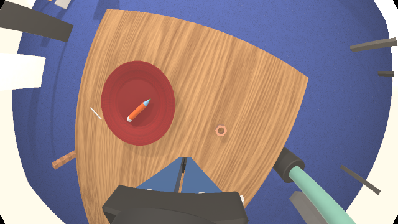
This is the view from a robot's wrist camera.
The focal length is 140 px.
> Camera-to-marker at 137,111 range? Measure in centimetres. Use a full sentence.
The camera is separated from the marker at 137,111 by 32.3 cm.
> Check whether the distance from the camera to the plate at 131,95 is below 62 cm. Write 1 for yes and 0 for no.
1
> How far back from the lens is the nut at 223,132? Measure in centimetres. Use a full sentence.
From where the picture was taken, the nut at 223,132 is about 33.5 cm away.
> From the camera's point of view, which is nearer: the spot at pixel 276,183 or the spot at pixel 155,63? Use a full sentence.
Measured from the camera, the closer of the spot at pixel 276,183 and the spot at pixel 155,63 is the spot at pixel 155,63.
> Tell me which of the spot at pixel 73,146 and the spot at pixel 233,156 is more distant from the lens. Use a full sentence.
Of the spot at pixel 73,146 and the spot at pixel 233,156, the more distant from the viewpoint is the spot at pixel 73,146.
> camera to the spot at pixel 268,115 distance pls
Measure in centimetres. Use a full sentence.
The distance between the lens and the spot at pixel 268,115 is 33.5 cm.
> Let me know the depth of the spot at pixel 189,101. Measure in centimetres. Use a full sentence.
The spot at pixel 189,101 lies at roughly 33.5 cm from the camera.
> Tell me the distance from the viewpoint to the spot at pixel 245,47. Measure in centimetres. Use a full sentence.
The depth at the spot at pixel 245,47 is 31.0 cm.
